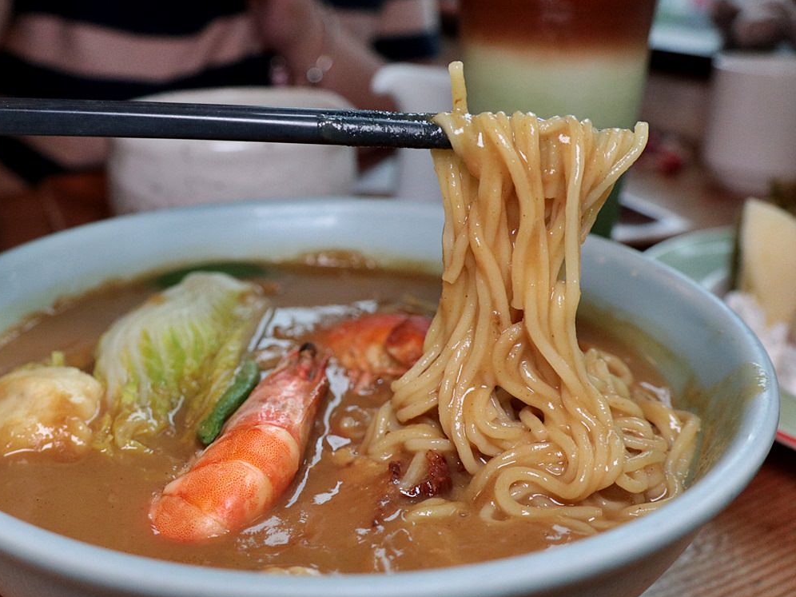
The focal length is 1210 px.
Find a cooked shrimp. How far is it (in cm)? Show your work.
Position in the image: (245, 456)
Edges: (177, 539), (324, 358)
Apparent size = sqrt((324 - 177)^2 + (539 - 358)^2) = 233 px
Real size ≈ 5.9 cm
Distance from the camera = focal length * real size / apparent size = 1210 * 5.9 / 233 = 30.6 cm
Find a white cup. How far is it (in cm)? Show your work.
Position in the image: (228, 160)
Edges: (107, 175), (351, 149)
Apparent size = sqrt((351 - 107)^2 + (175 - 149)^2) = 245 px
Real size ≈ 9.6 cm
Distance from the camera = focal length * real size / apparent size = 1210 * 9.6 / 245 = 47.4 cm
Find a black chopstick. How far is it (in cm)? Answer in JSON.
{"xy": [154, 121], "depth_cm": 30.1}
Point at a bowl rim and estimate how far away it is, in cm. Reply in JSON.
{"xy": [322, 587], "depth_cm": 23.1}
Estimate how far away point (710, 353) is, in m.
0.325
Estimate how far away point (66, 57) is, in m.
0.649
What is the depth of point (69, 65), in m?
0.648
